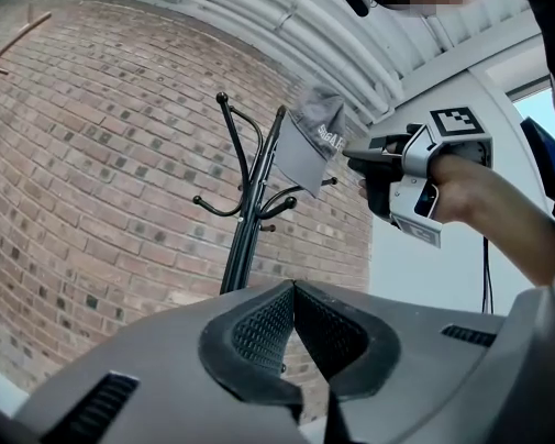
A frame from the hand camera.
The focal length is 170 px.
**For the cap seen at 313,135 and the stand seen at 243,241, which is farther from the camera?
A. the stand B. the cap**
A

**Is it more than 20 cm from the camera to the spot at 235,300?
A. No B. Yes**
A

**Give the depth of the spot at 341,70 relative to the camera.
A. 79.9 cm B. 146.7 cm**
A

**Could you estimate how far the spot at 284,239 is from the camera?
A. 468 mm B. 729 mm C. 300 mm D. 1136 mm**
B

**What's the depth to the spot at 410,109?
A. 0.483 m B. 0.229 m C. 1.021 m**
C

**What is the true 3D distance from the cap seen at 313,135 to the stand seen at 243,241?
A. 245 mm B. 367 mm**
A

